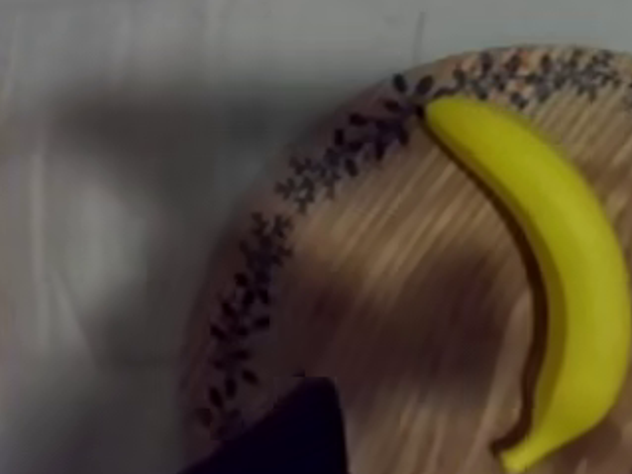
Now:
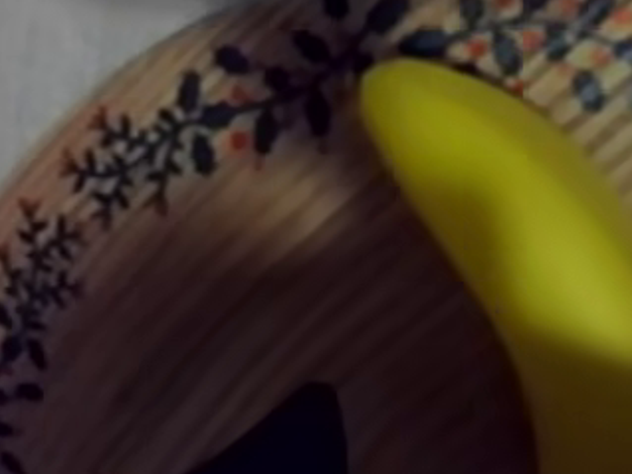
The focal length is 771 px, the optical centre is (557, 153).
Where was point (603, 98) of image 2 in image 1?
[525, 101]
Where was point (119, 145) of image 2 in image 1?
[306, 171]
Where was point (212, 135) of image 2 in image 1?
[354, 156]
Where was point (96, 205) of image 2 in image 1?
[297, 204]
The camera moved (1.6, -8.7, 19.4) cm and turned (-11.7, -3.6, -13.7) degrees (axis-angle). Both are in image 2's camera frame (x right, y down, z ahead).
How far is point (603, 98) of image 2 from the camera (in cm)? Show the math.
Same point in image 1: (525, 101)
Lens distortion: small
Without the rotation = (525, 101) rotated by (11.7, 3.6, 13.7) degrees = (606, -61)
Shift in y = -61 − 98 = -159 px
Pixels from centre = -61 − 153 = -214 px
Depth = (focal length × move down − pixels from centre × move ahead) / shift = (771 × (-8.7) − (-214) × 19.4) / (-159) = (-6707.7 − (-4151.6)) / (-159) = -2556.1 / (-159) = 16.1 cm
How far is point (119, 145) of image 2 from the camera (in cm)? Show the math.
Same point in image 1: (306, 171)
Lens distortion: too large to triangulate
Depth ≈ 15.7 cm
